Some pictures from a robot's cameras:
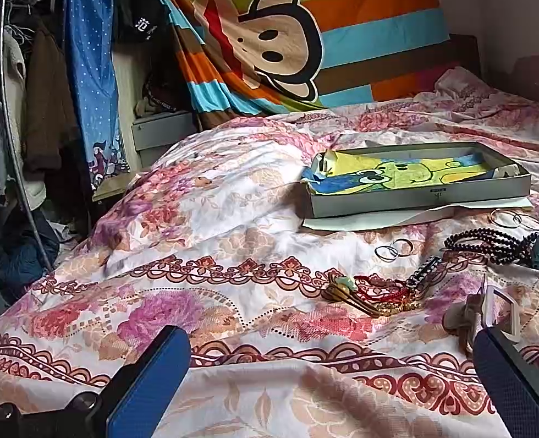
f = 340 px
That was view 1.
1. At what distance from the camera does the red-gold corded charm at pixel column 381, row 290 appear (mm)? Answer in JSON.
{"estimate_mm": 347}
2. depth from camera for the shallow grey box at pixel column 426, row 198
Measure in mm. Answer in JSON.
{"estimate_mm": 441}
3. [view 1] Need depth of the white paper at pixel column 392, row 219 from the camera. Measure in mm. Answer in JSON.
{"estimate_mm": 439}
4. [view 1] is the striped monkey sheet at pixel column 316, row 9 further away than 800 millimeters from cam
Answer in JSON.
{"estimate": true}
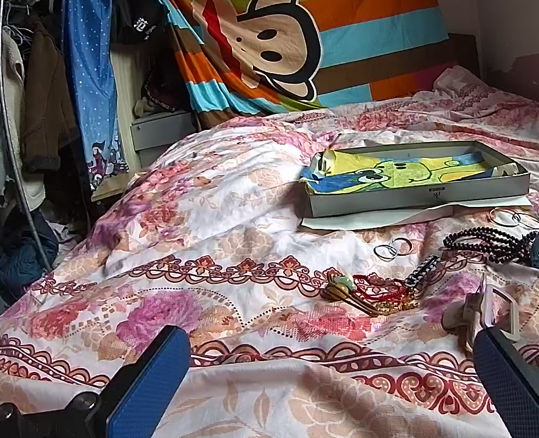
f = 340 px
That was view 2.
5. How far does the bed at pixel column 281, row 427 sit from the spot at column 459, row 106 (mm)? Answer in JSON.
{"estimate_mm": 1559}
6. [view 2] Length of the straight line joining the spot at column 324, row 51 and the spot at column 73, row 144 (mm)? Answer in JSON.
{"estimate_mm": 1297}
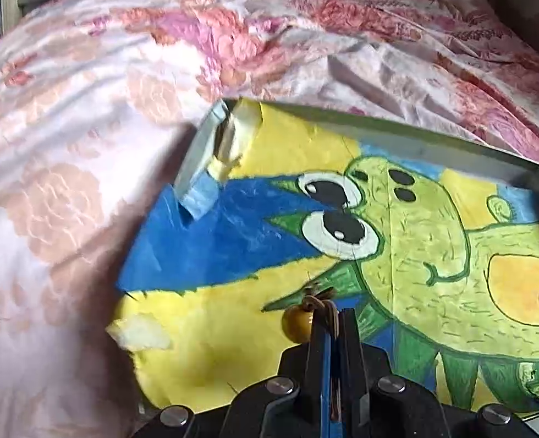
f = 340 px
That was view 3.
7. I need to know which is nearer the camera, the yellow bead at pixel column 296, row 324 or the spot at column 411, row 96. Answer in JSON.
{"estimate": "yellow bead at pixel column 296, row 324"}
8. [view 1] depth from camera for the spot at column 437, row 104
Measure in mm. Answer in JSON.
{"estimate_mm": 1393}
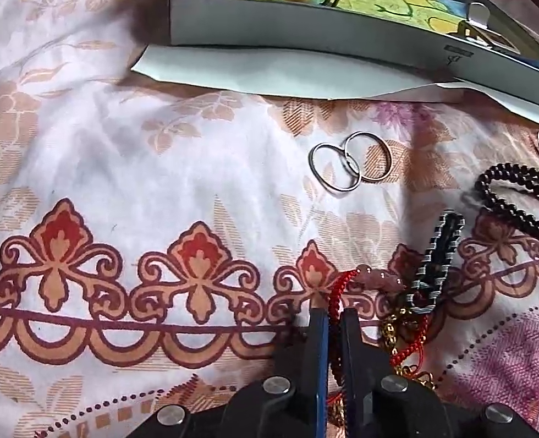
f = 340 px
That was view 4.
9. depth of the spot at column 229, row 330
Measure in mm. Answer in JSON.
{"estimate_mm": 111}
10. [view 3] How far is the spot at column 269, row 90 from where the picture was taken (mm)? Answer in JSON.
{"estimate_mm": 430}
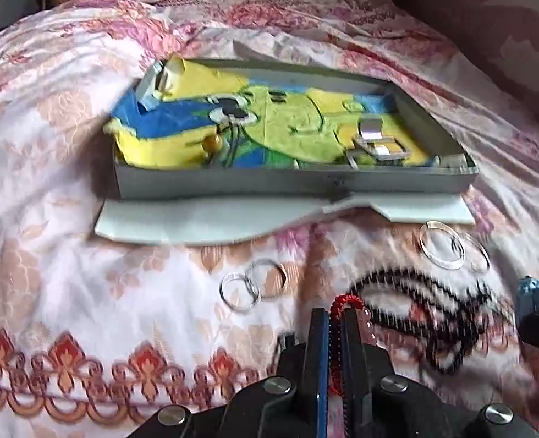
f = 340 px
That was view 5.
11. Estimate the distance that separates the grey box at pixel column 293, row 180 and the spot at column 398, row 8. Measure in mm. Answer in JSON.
{"estimate_mm": 1377}
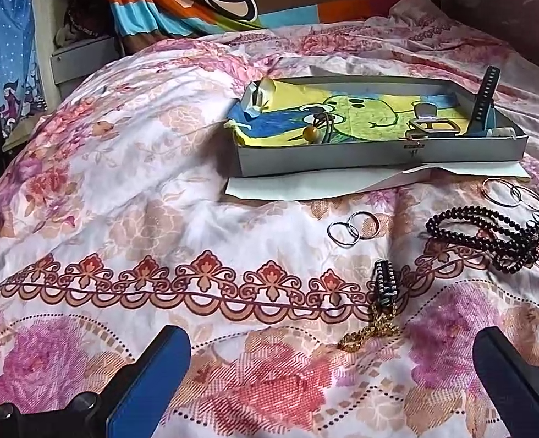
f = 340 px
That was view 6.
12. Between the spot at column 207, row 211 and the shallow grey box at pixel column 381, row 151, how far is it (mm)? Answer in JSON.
{"estimate_mm": 183}
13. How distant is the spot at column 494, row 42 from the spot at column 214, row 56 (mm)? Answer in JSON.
{"estimate_mm": 1026}
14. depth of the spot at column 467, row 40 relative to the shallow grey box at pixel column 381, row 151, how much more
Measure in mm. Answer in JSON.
{"estimate_mm": 686}
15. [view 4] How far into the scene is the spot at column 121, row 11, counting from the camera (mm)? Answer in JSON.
{"estimate_mm": 183}
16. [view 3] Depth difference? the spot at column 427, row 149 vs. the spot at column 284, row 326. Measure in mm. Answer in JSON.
{"estimate_mm": 111}
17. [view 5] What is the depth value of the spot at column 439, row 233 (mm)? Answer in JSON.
{"estimate_mm": 271}
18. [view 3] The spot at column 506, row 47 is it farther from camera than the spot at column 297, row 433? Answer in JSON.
{"estimate": true}
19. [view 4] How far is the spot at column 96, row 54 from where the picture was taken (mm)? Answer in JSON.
{"estimate_mm": 157}
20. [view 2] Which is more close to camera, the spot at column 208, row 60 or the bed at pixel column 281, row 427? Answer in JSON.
{"estimate": "bed at pixel column 281, row 427"}
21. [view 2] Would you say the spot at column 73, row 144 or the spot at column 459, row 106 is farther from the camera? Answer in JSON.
{"estimate": "spot at column 459, row 106"}
